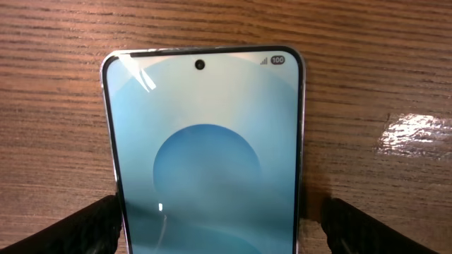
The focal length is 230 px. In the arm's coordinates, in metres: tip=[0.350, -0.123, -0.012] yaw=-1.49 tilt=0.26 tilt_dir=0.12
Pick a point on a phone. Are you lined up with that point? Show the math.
Phone: pixel (205, 104)
Spot straight below the gripper: (224, 208)
Offset right in the image: about -0.006 m
Offset up in the image: about 0.044 m
Image right, in the arm's axes = (cos(yaw), sin(yaw)) = (cos(-1.49), sin(-1.49)) = (0.081, -0.997)
Image up, in the arm's axes = (-sin(yaw), cos(yaw)) = (0.997, 0.081)
Move = offset right * image right + offset up * image up = -0.006 * (0.081, -0.997) + 0.044 * (0.997, 0.081) = (0.043, 0.010) m
Goal = tip + move = (0.350, -0.123) + (0.043, 0.010) = (0.393, -0.113) m
Distance to move = sqrt(0.043^2 + 0.010^2) = 0.044 m
Lined up (within 0.02 m)? 0.044 >= 0.02, so no
